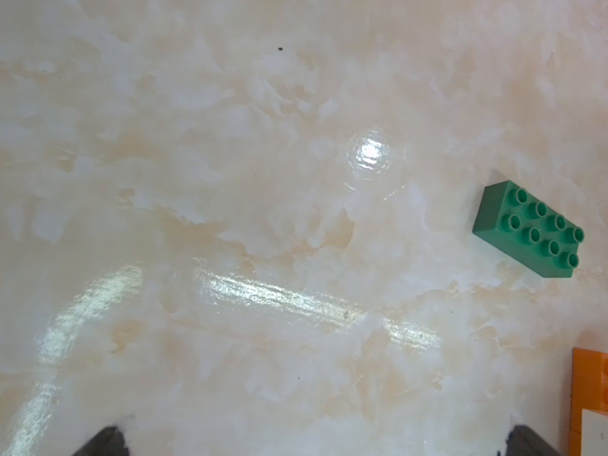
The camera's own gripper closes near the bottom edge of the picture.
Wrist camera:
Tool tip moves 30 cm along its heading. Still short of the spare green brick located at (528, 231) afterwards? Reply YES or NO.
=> NO
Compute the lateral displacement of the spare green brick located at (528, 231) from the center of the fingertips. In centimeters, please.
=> 12.3 to the right
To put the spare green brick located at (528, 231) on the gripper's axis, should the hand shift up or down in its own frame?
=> down
